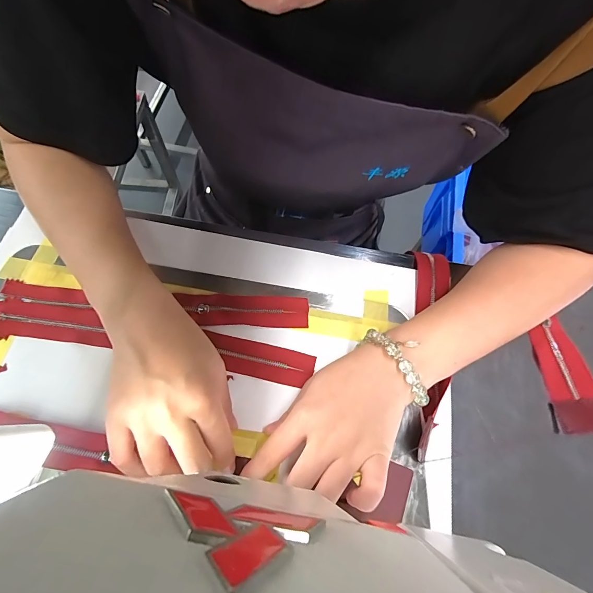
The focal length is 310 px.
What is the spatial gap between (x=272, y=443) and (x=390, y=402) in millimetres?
89

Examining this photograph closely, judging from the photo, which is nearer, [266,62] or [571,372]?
[266,62]

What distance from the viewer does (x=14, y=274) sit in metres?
0.30

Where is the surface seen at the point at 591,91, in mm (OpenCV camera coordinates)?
(162, -113, 183)

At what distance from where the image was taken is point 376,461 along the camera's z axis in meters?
0.21

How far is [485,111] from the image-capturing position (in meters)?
0.20

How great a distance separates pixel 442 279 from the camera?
1.050ft

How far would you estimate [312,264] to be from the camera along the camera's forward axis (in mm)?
331

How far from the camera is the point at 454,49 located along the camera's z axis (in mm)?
184

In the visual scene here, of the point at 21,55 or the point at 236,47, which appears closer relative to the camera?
the point at 236,47

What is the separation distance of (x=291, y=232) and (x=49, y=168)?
0.26 metres

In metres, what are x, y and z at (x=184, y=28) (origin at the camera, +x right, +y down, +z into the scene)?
(-0.068, -0.161, 0.188)

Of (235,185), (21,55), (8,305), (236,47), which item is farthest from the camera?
(235,185)

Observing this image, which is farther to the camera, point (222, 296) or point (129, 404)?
point (222, 296)

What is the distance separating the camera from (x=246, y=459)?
0.24 meters

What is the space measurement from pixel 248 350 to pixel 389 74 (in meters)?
0.23

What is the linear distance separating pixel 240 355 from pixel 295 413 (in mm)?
79

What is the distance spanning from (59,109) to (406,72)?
247 mm

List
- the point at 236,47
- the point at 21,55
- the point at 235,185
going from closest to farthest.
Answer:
the point at 236,47 < the point at 21,55 < the point at 235,185

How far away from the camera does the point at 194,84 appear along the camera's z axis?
0.23 metres

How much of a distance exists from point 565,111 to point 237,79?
201mm

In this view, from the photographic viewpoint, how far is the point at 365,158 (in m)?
0.25

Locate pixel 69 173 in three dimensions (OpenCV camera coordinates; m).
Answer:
(-0.181, -0.098, 0.244)
